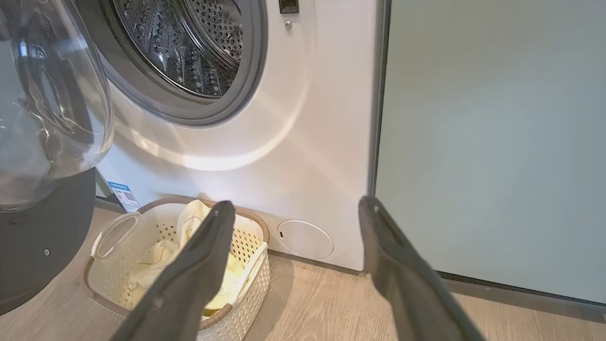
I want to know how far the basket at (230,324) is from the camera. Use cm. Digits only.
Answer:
43
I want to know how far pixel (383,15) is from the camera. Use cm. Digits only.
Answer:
29
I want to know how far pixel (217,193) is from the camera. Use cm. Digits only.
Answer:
56
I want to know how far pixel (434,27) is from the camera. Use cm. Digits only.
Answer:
28
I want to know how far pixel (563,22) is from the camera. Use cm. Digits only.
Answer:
25
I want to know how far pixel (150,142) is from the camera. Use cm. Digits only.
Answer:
54
